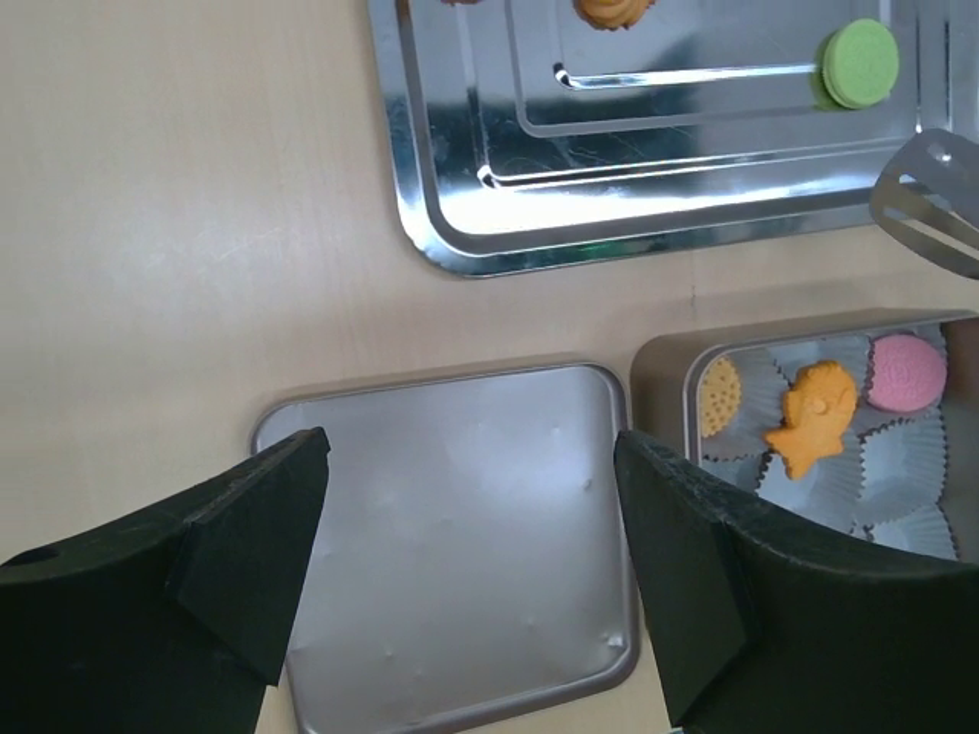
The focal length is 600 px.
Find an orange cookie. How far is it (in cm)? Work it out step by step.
Position in the image: (820, 401)
Edges: (789, 476), (840, 366)
Span in the image = sqrt((840 - 789)^2 + (476 - 366)^2) = 121 px
Real span: about 6.1 cm
Distance from the camera = focal length * real span / span in the image = 600 * 6.1 / 121 = 30.2 cm
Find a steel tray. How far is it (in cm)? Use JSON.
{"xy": [556, 141], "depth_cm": 29.2}
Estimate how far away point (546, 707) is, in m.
0.329
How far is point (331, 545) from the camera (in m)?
0.288
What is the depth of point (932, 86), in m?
0.341
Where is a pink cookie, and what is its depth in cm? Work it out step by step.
Position in the image: (909, 373)
Edges: (905, 411), (910, 336)
Span in the image = sqrt((910 - 905)^2 + (411 - 336)^2) = 75 px
Real span: about 4.2 cm
Distance from the camera = focal length * real span / span in the image = 600 * 4.2 / 75 = 33.6 cm
